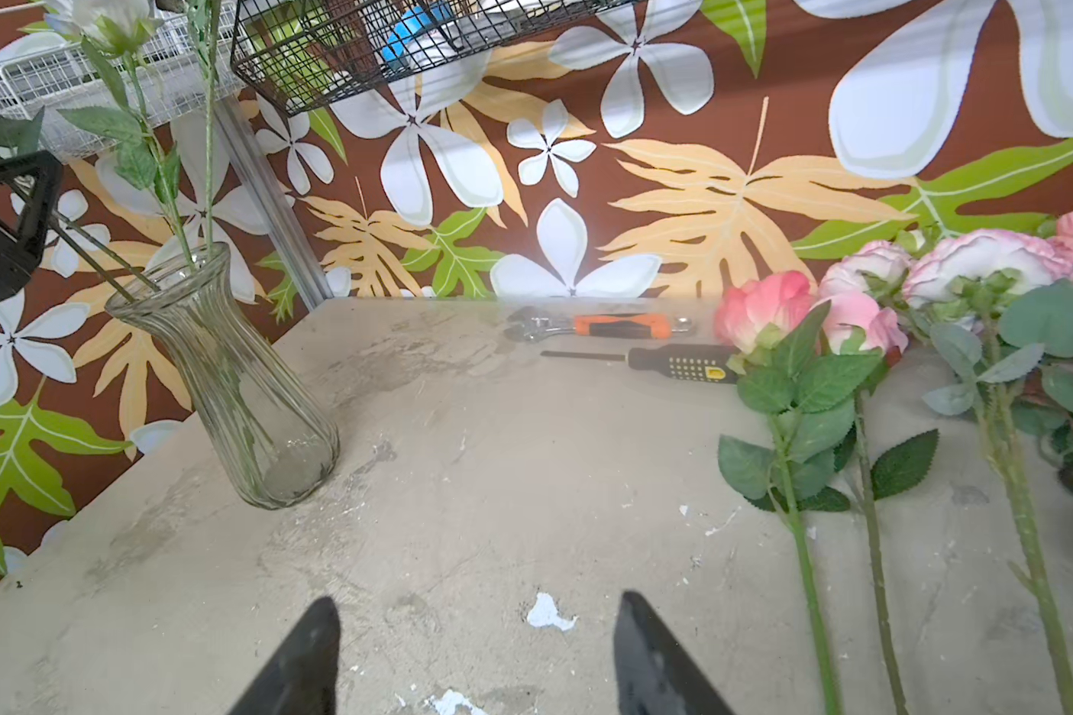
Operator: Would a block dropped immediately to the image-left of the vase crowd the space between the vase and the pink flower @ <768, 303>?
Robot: no
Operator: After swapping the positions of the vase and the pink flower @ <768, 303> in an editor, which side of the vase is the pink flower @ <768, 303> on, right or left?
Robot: left
